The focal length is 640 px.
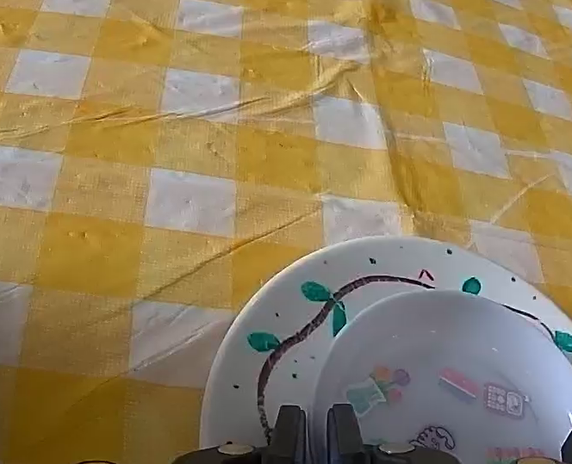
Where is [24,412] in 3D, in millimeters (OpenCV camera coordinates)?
(-75, 50, 167)

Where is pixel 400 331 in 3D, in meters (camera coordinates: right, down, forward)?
(0.034, 0.030, 0.191)

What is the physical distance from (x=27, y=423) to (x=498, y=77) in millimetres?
295

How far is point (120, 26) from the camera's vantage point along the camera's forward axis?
276 millimetres

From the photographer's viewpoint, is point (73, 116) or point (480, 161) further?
point (480, 161)

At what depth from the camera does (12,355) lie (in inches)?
6.93

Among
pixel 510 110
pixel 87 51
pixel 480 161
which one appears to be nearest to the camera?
pixel 87 51

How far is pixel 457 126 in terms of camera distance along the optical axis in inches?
11.80

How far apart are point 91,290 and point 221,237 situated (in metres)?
0.050

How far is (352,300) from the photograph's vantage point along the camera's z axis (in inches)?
7.86

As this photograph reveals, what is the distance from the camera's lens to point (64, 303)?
0.626 ft

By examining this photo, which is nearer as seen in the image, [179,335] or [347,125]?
[179,335]

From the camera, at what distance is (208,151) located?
0.803 ft

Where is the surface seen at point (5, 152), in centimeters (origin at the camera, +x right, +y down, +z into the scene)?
(-10.2, -3.0, 21.8)

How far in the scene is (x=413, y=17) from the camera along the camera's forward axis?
35.0 cm

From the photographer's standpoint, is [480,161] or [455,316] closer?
[455,316]

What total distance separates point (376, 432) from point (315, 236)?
0.273 feet

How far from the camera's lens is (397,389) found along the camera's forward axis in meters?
0.183

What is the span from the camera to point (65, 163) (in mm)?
223

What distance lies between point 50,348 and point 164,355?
0.035 metres

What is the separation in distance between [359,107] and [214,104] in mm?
68

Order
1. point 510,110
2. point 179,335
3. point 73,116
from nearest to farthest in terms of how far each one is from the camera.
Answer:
point 179,335, point 73,116, point 510,110

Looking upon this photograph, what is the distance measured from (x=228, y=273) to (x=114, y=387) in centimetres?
5.6
